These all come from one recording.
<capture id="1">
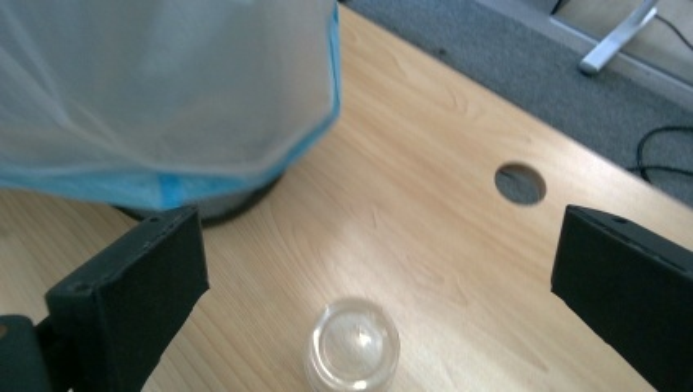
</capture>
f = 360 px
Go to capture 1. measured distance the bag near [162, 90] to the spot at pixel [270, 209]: 8 inches
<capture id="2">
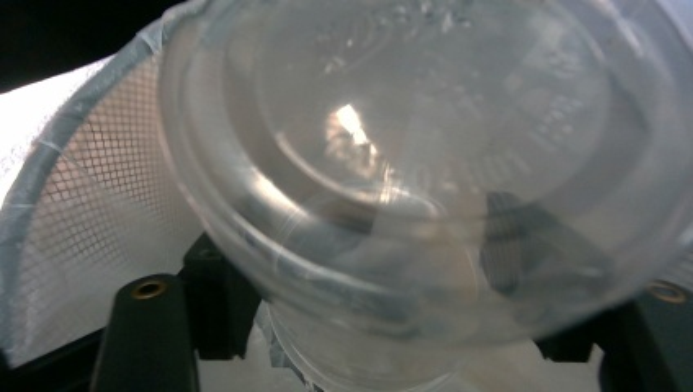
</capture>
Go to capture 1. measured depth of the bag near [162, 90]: 5 inches
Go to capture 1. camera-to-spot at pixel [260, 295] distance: 11 inches
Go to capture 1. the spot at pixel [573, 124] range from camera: 45 inches
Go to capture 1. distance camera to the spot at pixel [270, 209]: 13 inches
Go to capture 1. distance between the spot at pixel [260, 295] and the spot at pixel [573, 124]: 48 inches
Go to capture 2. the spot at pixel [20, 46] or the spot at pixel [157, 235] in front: the spot at pixel [157, 235]
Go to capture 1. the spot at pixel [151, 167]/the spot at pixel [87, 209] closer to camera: the spot at pixel [151, 167]
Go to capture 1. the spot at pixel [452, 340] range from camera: 11 inches
